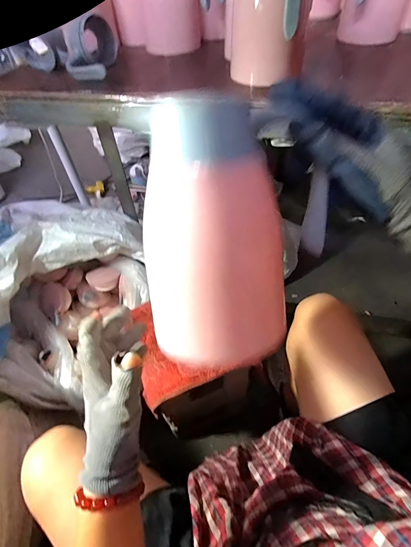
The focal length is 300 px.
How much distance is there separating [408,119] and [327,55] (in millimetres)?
330

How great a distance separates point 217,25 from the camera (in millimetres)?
777

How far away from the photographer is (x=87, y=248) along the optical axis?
0.687 metres

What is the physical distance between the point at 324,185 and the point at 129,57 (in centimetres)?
76.4

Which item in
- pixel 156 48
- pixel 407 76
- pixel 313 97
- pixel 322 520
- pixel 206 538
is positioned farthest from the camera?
pixel 156 48

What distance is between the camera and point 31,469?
0.401m

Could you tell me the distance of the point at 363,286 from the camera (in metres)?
1.094

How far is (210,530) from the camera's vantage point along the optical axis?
396 mm

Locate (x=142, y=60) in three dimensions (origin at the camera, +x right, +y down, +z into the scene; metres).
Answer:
(-0.166, -0.557, 0.783)

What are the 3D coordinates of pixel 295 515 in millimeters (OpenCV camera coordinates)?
(110, 296, 367)

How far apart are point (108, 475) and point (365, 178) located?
1.115ft

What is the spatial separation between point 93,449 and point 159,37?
2.917ft

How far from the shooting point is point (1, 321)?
604 millimetres

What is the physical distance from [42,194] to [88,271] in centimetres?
109.8

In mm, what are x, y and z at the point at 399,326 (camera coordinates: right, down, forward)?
(592, 164, 917)

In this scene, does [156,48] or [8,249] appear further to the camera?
[156,48]

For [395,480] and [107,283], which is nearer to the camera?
[395,480]

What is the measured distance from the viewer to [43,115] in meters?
0.638

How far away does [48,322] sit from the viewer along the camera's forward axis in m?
0.694

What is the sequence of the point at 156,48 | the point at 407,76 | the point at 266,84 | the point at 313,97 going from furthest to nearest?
the point at 156,48, the point at 407,76, the point at 266,84, the point at 313,97

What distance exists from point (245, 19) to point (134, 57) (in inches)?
14.39

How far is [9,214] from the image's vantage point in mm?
799

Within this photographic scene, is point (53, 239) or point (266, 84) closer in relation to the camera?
point (266, 84)
